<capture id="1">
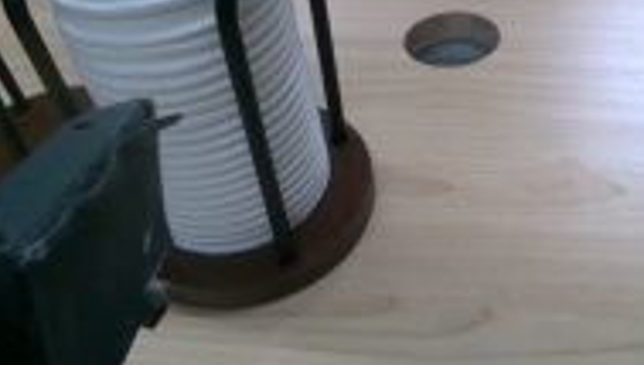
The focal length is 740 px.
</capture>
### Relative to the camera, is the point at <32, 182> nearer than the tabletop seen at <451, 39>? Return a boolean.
True

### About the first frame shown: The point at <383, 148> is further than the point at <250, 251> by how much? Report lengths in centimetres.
4.3

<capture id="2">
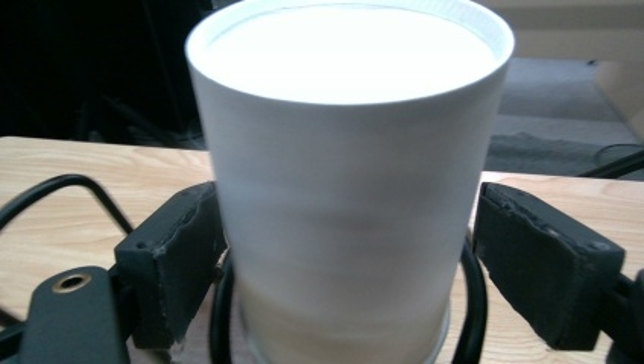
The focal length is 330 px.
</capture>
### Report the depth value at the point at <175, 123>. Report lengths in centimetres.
133.6

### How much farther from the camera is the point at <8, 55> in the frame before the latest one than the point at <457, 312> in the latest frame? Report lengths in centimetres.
21.0

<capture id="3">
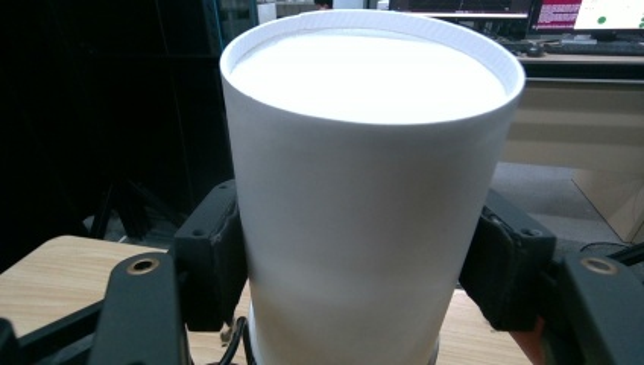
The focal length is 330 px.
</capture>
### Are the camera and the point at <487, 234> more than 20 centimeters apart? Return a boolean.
False

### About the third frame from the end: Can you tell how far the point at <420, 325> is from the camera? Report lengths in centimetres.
26.0

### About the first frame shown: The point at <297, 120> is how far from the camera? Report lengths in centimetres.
26.4

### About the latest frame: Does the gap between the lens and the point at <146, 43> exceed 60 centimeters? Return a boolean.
True

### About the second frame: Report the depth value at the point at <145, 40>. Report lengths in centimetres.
110.0

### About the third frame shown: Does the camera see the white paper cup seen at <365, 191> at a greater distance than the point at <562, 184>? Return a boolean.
False

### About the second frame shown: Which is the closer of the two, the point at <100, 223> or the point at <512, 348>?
point at <512, 348>

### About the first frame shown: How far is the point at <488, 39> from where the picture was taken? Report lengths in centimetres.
36.9

